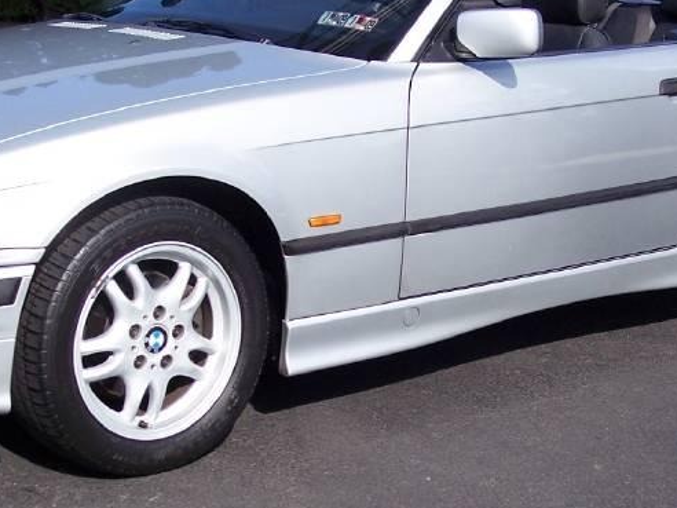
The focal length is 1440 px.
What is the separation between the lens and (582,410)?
4443mm

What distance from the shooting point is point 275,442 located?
406cm

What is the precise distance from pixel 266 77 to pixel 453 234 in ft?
2.45

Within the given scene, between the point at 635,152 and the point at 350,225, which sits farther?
the point at 635,152

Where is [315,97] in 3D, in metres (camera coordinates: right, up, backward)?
(-0.06, 0.43, -3.92)

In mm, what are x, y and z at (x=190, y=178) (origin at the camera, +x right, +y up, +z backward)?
(-383, 196, -3708)

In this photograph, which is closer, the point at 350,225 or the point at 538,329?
the point at 350,225

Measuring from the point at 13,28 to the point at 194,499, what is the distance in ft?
6.68

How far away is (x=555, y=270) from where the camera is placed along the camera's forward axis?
4.61 metres

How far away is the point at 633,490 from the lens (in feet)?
12.7

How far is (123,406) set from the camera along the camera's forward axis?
3.75 m

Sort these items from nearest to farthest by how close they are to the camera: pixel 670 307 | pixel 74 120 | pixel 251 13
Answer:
pixel 74 120, pixel 251 13, pixel 670 307

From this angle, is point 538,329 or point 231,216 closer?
point 231,216

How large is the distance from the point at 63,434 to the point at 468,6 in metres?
2.99

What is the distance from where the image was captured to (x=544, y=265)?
15.0ft

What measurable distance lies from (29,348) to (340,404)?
3.98 ft

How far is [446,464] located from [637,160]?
1.38 m

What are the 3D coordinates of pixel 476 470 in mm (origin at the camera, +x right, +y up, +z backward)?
(377, -588, -3928)

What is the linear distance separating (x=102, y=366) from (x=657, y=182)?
2108mm

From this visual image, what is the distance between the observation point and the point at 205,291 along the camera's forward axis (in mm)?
3826

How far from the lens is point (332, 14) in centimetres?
441

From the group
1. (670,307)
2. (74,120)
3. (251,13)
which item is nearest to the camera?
(74,120)

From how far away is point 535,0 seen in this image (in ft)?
17.4
